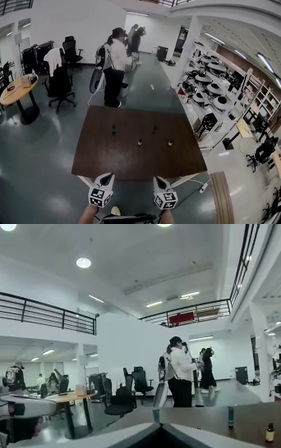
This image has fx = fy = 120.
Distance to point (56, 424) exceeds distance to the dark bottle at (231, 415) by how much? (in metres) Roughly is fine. about 1.9 m
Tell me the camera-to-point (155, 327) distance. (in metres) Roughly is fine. about 4.3 m
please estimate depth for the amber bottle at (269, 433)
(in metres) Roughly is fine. about 0.2 m
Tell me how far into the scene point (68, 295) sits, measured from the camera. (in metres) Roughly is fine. about 5.2 m
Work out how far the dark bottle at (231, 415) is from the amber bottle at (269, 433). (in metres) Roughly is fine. about 0.2 m
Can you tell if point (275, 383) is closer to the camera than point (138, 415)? no
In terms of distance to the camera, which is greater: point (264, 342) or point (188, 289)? point (188, 289)
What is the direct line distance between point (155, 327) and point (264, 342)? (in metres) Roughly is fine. about 3.2 m
